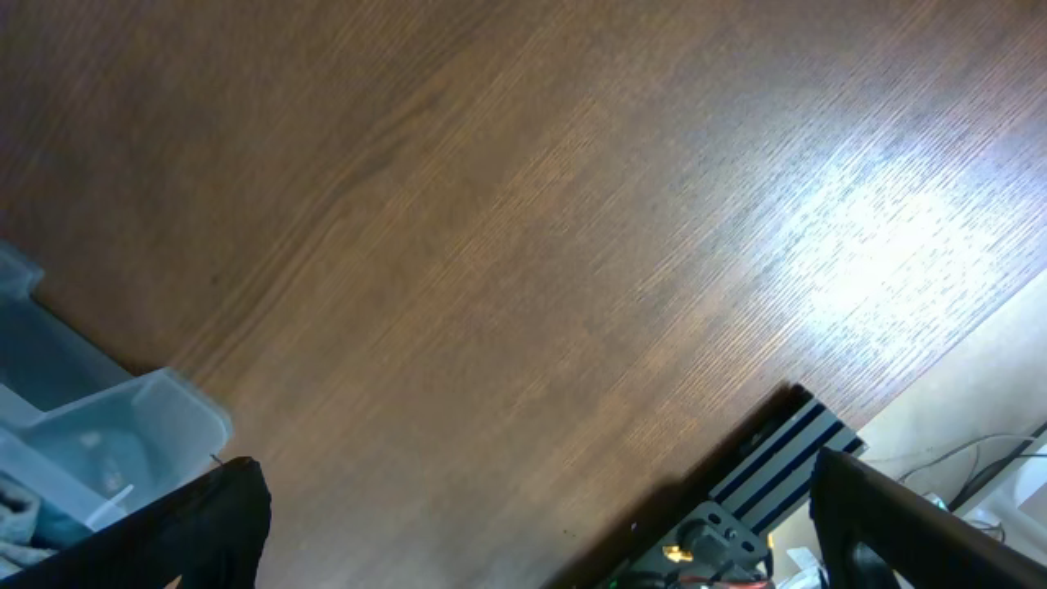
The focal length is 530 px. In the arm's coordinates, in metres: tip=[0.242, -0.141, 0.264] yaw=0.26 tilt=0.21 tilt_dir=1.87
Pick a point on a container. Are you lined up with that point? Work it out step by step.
Container: at (98, 434)
Where the gripper would land: (524, 257)
Gap right in the picture ≈ -0.245 m
Gap up in the picture ≈ -0.092 m
Picture right, in the arm's axes = (cos(yaw), sin(yaw)) = (cos(0.26), sin(0.26)) = (0.966, 0.257)
Picture up, in the arm's axes = (-sin(yaw), cos(yaw)) = (-0.257, 0.966)
Move = gap right × picture right + gap up × picture up = -0.245 × (0.966, 0.257) + (-0.092) × (-0.257, 0.966) = (-0.213, -0.152) m
Goal = tip + move = (0.242, -0.141) + (-0.213, -0.152) = (0.029, -0.293) m
Length of the move = √((-0.213)² + (-0.152)²) = 0.262 m
Lined up (within 0.02 m)? 0.262 ≥ 0.02, so no
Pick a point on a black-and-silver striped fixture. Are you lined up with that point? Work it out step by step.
Black-and-silver striped fixture: at (786, 467)
Where the gripper would land: (524, 257)
Gap right in the picture ≈ 0.188 m
Gap up in the picture ≈ -0.147 m
Picture right, in the arm's axes = (cos(yaw), sin(yaw)) = (cos(0.26), sin(0.26)) = (0.966, 0.257)
Picture up, in the arm's axes = (-sin(yaw), cos(yaw)) = (-0.257, 0.966)
Move = gap right × picture right + gap up × picture up = 0.188 × (0.966, 0.257) + (-0.147) × (-0.257, 0.966) = (0.219, -0.094) m
Goal = tip + move = (0.242, -0.141) + (0.219, -0.094) = (0.461, -0.235) m
Length of the move = √(0.219² + (-0.094)²) = 0.238 m
Lined up (within 0.02 m)? 0.238 ≥ 0.02, so no
